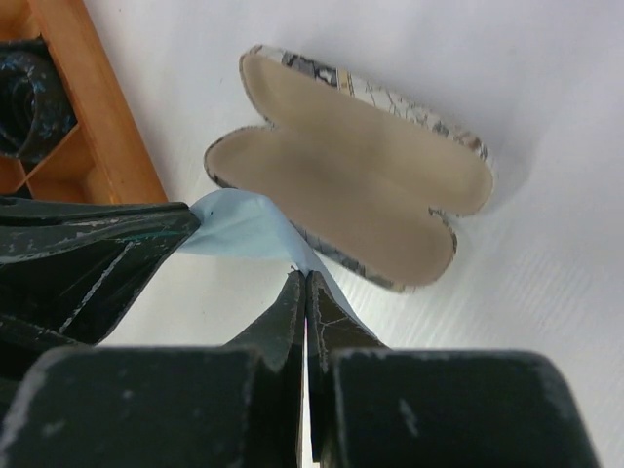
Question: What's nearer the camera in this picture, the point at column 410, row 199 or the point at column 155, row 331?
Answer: the point at column 410, row 199

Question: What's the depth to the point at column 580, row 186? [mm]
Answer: 192 millimetres

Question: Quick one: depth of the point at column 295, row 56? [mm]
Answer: 200 millimetres

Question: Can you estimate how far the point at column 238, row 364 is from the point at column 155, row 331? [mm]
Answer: 336 millimetres

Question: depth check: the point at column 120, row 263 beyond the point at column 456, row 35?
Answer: no

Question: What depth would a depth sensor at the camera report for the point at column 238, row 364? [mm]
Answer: 34 millimetres

